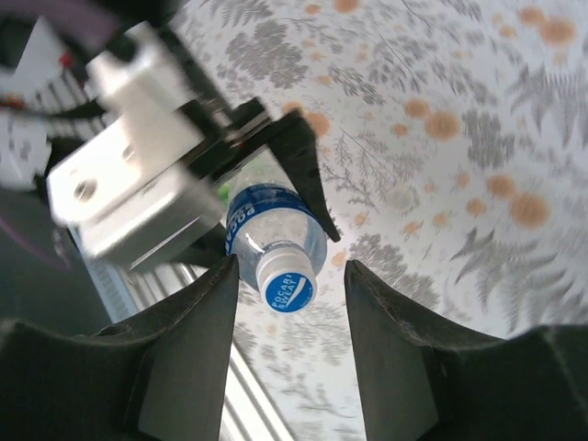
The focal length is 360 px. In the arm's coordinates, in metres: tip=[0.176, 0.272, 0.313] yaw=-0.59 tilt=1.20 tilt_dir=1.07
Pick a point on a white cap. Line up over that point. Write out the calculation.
White cap: pixel (287, 282)
Going straight down, the gripper lands at: (308, 278)
Error right in the image ≈ -0.011 m
Error up in the image ≈ -0.002 m
Image right, in the arm's axes = (cos(yaw), sin(yaw)) = (cos(-0.59), sin(-0.59)) = (0.831, -0.556)
Image up, in the arm's axes = (-sin(yaw), cos(yaw)) = (0.556, 0.831)
Move = error right × image right + error up × image up = -0.011 × (0.831, -0.556) + (-0.002) × (0.556, 0.831) = (-0.010, 0.004) m
New position = tip + move = (0.176, 0.272) + (-0.010, 0.004) = (0.166, 0.276) m
Length of the move = √((-0.010)² + 0.004²) = 0.011 m
Lined up already (within 0.02 m)? 0.011 < 0.02, so yes
